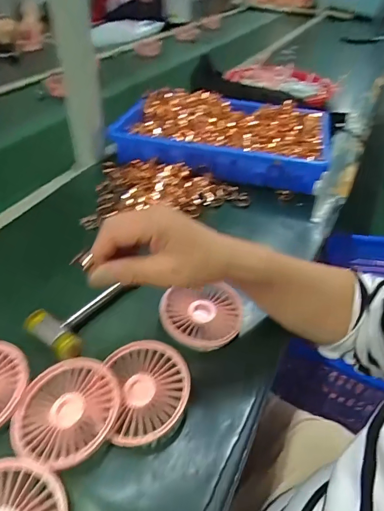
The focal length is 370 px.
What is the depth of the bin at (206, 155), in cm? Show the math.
Edge pixels: (108, 137), (329, 152)
Real size ≈ 42.7 cm
Size in the image = √((329 - 108)² + (152 - 137)²) = 222 px
Depth = focal length × real size / size in the image = 370 × 42.7 / 222 = 71.2 cm
